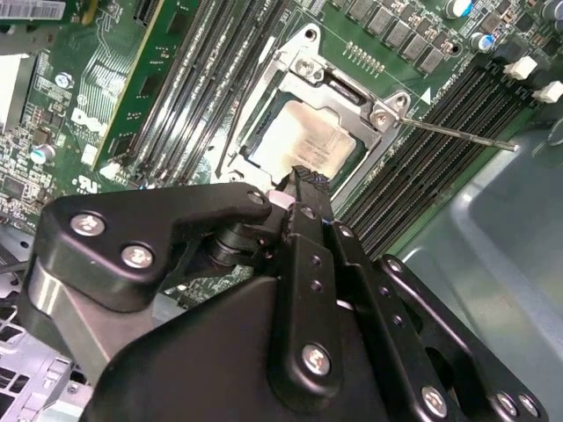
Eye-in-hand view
distance from camera to the spot at column 522, row 144 ... 182 millimeters
straight-line distance the spot at column 522, row 144 to the spot at column 76, row 134 ... 238 millimeters
the spot at column 306, row 66 depth (from camera) ... 165 millimeters
est. distance the spot at column 331, row 47 to the spot at column 556, row 111 ... 116 millimeters
